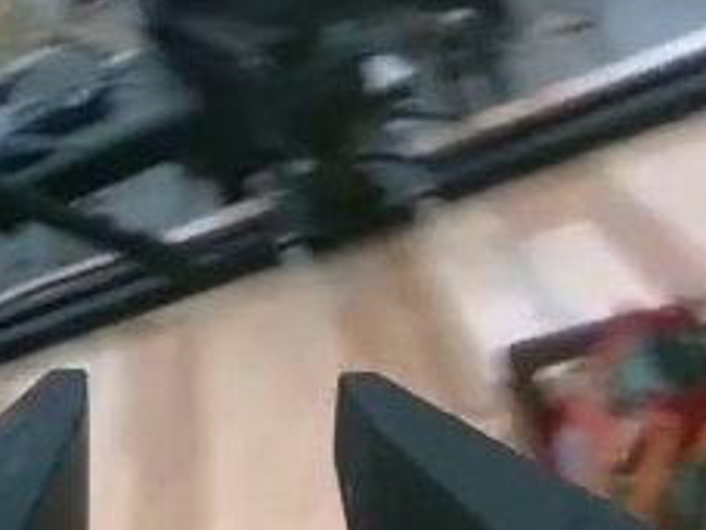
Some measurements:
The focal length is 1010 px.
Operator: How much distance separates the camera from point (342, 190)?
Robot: 803 mm.
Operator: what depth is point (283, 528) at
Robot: 505 mm.
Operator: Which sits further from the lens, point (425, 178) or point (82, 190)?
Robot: Point (82, 190).
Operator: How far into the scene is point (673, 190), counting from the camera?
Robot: 705 mm.
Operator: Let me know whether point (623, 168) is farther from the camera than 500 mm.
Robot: Yes.
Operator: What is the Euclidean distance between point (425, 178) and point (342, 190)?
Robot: 64 mm.
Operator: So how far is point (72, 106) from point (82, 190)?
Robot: 137 mm.
